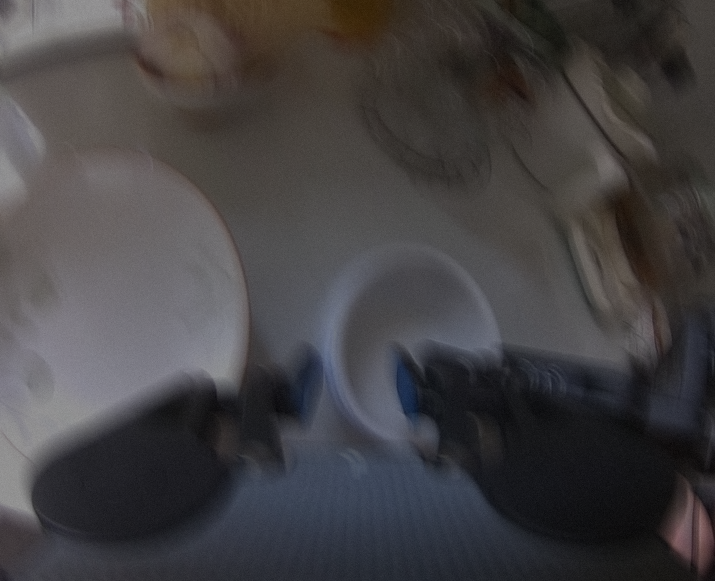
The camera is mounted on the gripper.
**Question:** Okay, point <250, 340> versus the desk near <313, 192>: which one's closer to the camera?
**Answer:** Point <250, 340>

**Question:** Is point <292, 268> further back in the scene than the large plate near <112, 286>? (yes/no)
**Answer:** Yes

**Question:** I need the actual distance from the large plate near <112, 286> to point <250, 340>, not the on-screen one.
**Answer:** 97 mm

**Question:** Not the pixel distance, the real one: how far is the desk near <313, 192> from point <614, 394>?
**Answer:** 242 mm

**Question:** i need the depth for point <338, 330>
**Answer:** 164 mm

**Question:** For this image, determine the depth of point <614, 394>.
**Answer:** 109 mm

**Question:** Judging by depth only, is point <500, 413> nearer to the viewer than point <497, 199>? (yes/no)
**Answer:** Yes

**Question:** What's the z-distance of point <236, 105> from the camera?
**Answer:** 219 mm

